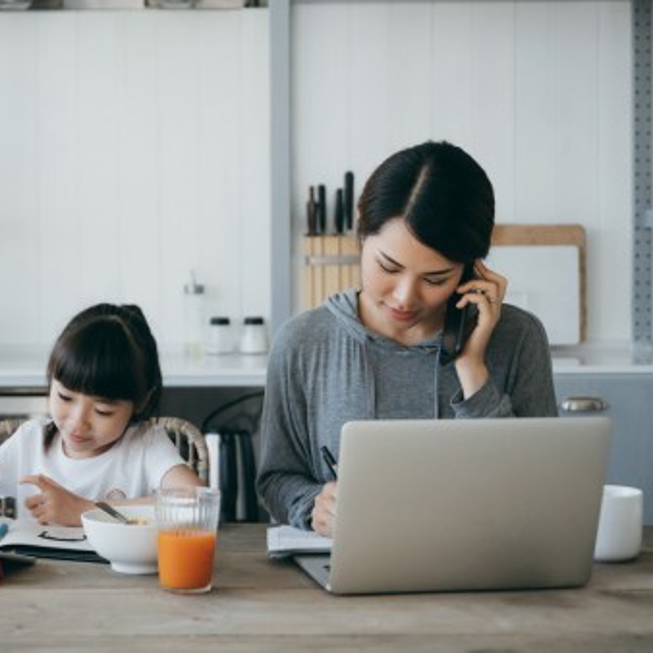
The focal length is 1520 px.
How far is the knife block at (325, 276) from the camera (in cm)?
404.7
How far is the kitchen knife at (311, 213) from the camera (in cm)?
408.2
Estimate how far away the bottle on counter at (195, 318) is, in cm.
420.3
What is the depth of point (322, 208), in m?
4.10
